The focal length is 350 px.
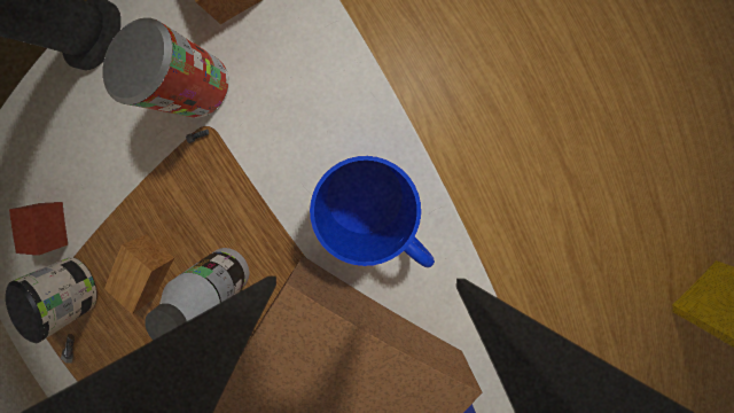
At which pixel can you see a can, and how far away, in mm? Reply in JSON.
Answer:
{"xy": [163, 71], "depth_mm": 201}

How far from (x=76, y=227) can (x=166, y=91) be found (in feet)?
0.893

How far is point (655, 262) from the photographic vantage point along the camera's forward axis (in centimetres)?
104.5

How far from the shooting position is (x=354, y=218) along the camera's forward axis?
1.096 feet

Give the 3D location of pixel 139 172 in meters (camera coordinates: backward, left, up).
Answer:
(-0.328, 0.248, 0.037)

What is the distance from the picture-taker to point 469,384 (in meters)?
0.283

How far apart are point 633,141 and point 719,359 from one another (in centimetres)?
156.5

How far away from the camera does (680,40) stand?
0.918m

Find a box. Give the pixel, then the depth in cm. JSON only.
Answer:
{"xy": [343, 357], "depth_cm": 27.3}

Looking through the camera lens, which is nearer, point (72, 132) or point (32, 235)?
point (32, 235)

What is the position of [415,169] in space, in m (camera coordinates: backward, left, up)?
(-0.332, -0.046, 0.035)

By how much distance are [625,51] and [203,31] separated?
1309mm

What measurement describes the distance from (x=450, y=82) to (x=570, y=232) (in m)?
0.618

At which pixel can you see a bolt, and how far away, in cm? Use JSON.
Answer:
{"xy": [196, 135], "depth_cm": 31.7}

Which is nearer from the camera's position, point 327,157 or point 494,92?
point 327,157

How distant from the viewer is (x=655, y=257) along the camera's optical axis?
41.02 inches

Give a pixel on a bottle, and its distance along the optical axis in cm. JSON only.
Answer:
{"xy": [198, 290], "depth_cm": 24.3}

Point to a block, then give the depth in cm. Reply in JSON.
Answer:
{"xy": [138, 272], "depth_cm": 29.4}

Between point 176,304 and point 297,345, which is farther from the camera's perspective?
point 297,345

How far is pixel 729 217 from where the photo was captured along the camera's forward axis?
102.9cm

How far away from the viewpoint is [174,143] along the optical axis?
0.325 m

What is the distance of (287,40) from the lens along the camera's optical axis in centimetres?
31.2

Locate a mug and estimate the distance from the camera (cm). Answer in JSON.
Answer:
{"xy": [368, 212], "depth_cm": 33.4}
